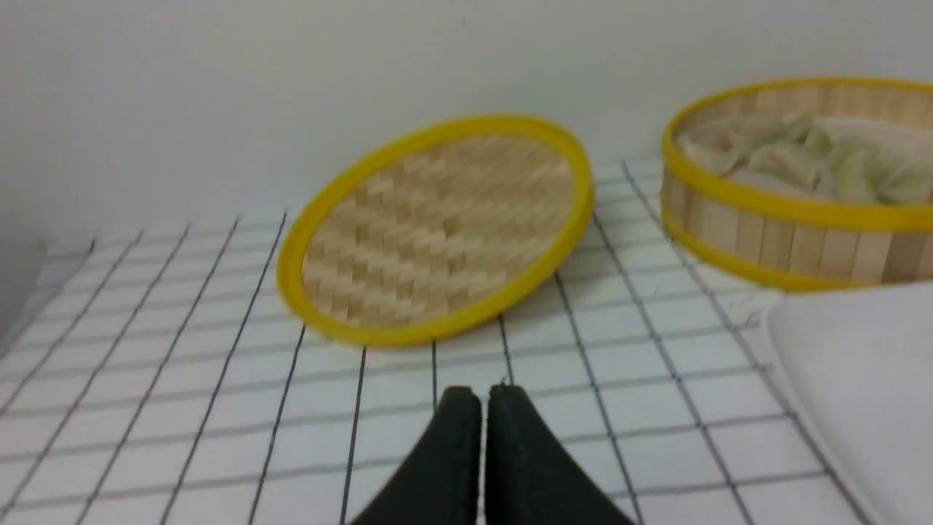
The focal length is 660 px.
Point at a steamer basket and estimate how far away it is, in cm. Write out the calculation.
Position in the image: (435, 234)
Endpoints: (285, 302), (587, 163)
Size in pixels = √((587 - 285)² + (302 - 163)²) = 332 px
Physical size ≈ 24.4 cm
Depth = focal length × physical size / size in pixels = 660 × 24.4 / 332 = 48.5 cm
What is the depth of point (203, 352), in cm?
46.4
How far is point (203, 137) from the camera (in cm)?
60.2
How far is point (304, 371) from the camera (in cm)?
43.3
